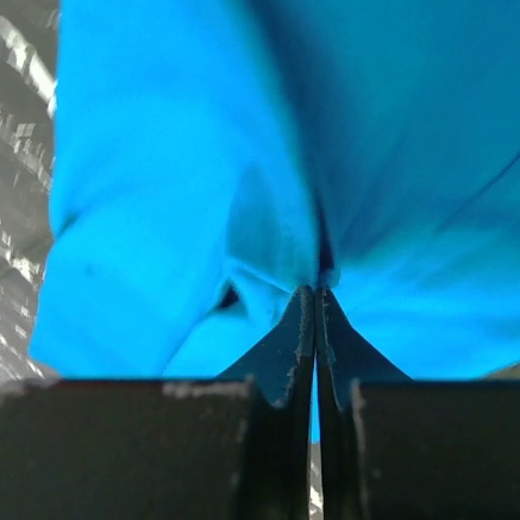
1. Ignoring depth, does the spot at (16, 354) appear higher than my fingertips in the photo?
No.
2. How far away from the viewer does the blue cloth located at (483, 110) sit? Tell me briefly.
Around 12.4 centimetres.
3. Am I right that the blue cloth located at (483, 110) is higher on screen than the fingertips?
Yes.
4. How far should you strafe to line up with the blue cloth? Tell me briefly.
For the blue cloth: 4.5 centimetres right.
